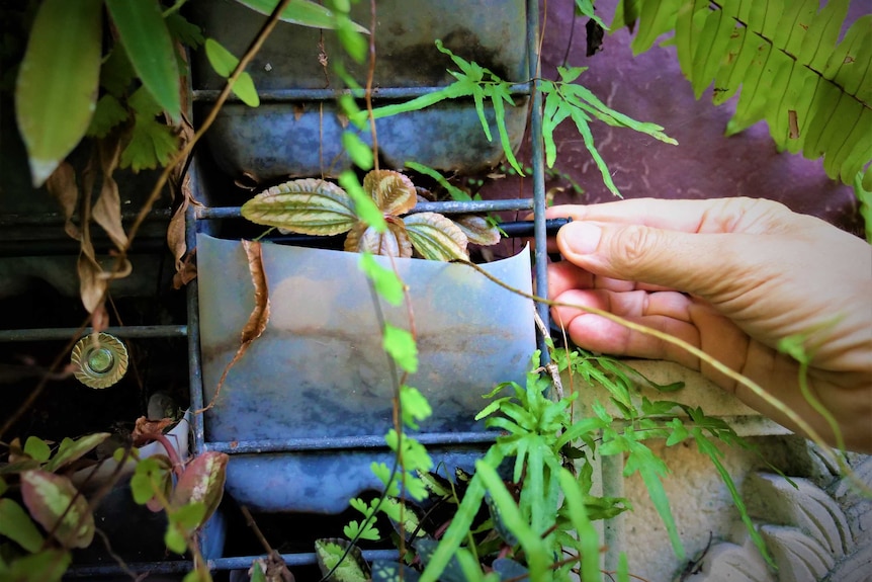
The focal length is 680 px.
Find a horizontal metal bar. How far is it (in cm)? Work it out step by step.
Pixel: (335, 92)
Endpoints: (195, 95), (529, 89)
Size in pixels = sqrt((529 - 195)^2 + (95 - 89)^2) = 334 px
Actual size: about 13.4 cm
Depth = focal length * actual size / size in pixels = 680 * 13.4 / 334 = 27.3 cm
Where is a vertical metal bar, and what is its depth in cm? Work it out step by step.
Pixel: (193, 325)
Endpoints: (191, 163), (197, 452)
Size in pixels = sqrt((197 - 191)^2 + (452 - 163)^2) = 289 px
Actual size: about 11.7 cm
Depth = focal length * actual size / size in pixels = 680 * 11.7 / 289 = 27.5 cm
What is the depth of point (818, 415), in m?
0.285
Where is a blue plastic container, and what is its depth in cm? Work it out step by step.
Pixel: (346, 365)
Endpoints: (206, 399), (531, 323)
Size in pixels = sqrt((531 - 206)^2 + (399 - 323)^2) = 334 px
Actual size: about 13.5 cm
Depth = focal length * actual size / size in pixels = 680 * 13.5 / 334 = 27.5 cm
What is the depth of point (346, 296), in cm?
26.9
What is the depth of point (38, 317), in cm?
31.5
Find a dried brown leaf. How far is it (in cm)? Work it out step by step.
Pixel: (256, 312)
Endpoints: (207, 409), (260, 245)
Size in pixels = sqrt((260 - 207)^2 + (409 - 245)^2) = 172 px
Actual size: about 6.6 cm
Depth = focal length * actual size / size in pixels = 680 * 6.6 / 172 = 26.1 cm
